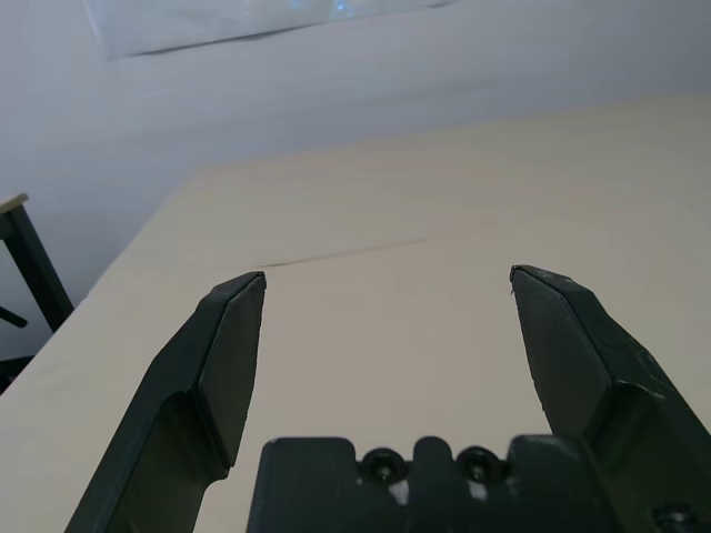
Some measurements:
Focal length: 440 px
Taking depth into account, what's the distance between the point at (139, 78) and the point at (271, 197), in cm? Tell me briefly.
roughly 63.9 centimeters
nearer the camera? the point at (271, 197) or the point at (404, 109)
Tell me briefly.
The point at (271, 197), it seems.
the depth at the point at (139, 78), in cm? Tell me briefly.
105.6 centimeters or so.
distance from camera to the point at (200, 61), in cm? Tell me briefly.
Approximately 103.7 centimeters.
Quick sanity check: the point at (380, 48) more than 76 centimeters out from the camera? Reply YES or NO.
YES.
Depth reading at the point at (238, 133), in cm? Tell me briefly.
Close to 111.5 centimeters.
What distance is there between the point at (238, 133) and the point at (200, 61), in cm? Tell me briefly.
Approximately 18.3 centimeters.
